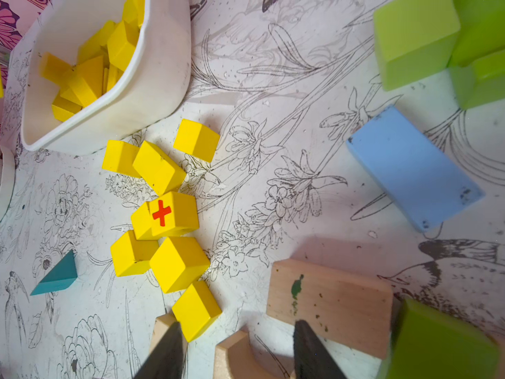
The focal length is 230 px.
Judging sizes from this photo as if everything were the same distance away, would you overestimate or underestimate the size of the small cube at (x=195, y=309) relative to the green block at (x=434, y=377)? underestimate
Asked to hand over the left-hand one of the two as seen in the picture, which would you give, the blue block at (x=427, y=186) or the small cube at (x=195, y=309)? the small cube
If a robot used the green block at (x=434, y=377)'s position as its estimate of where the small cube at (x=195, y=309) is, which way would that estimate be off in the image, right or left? right
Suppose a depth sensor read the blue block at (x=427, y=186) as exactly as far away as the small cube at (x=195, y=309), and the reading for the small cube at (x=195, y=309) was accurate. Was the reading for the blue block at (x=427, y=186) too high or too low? too high
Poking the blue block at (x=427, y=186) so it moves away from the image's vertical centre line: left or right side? left
